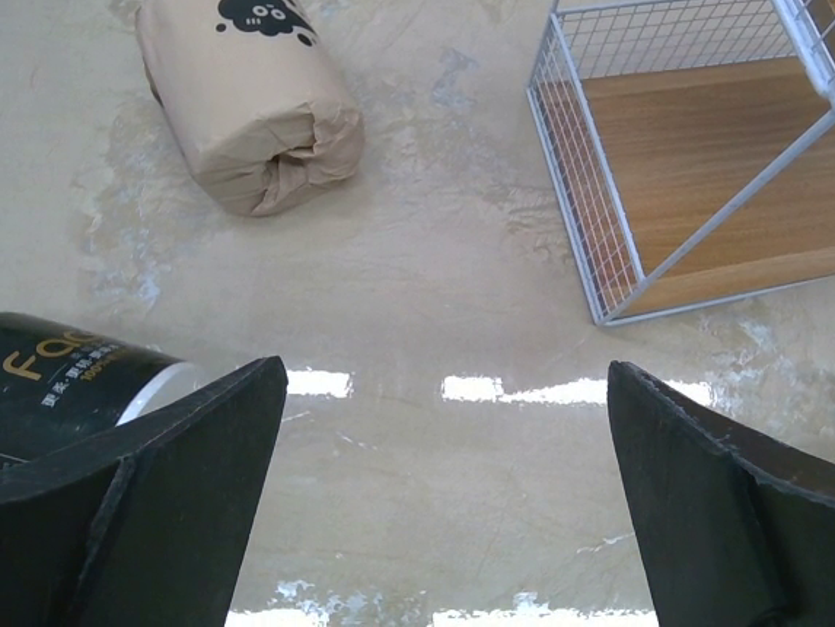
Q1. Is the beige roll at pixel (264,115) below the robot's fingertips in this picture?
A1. No.

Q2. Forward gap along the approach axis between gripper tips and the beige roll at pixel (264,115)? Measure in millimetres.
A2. The forward offset of the beige roll at pixel (264,115) from the gripper's fingertips along the tool axis is 190 millimetres.

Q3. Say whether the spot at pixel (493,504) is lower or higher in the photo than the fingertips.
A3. In the photo, the spot at pixel (493,504) appears lower than the fingertips.

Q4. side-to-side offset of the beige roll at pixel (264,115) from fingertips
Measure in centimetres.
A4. In the left-right direction, the beige roll at pixel (264,115) is displaced from the claw by 10.4 centimetres to the left.

